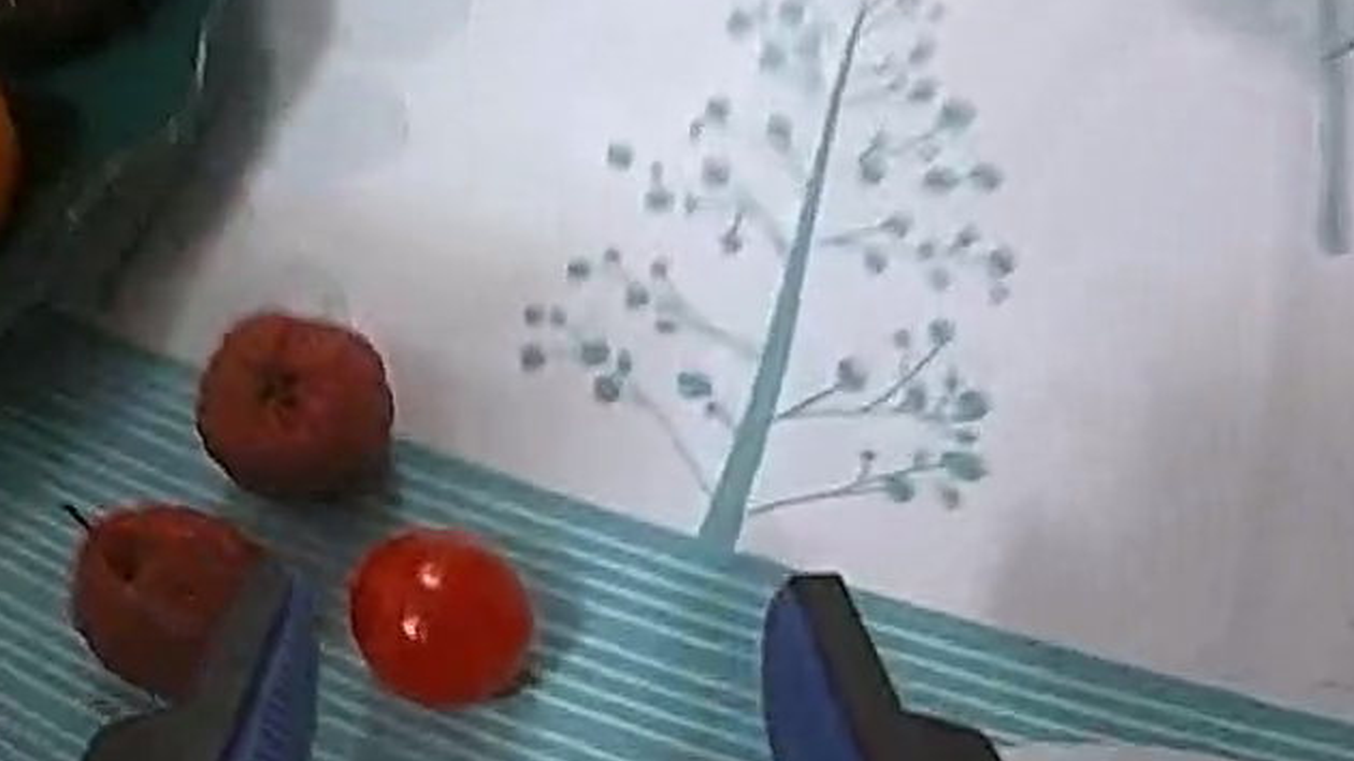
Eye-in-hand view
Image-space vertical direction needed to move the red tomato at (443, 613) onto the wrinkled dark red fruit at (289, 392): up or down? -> up
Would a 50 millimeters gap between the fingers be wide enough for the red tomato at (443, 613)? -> Yep.
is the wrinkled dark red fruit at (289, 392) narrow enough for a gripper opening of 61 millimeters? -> Yep.
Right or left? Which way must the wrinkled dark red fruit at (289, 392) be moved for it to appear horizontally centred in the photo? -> right
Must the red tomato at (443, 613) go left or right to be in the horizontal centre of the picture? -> right
